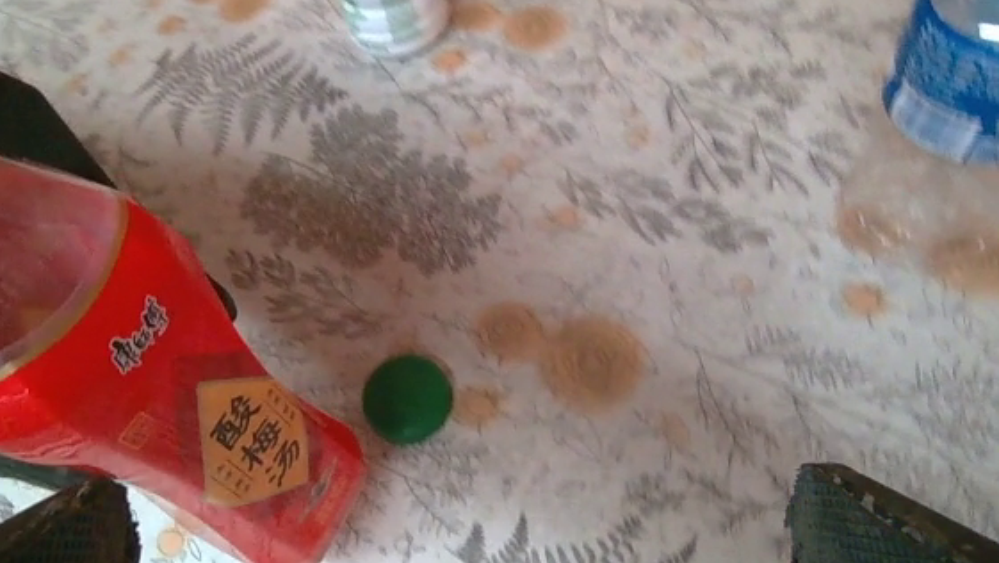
I need to line up with the green cap. How far sideways?
1) left 0.02 meters
2) right 0.02 meters
Answer:
1) left 0.02 meters
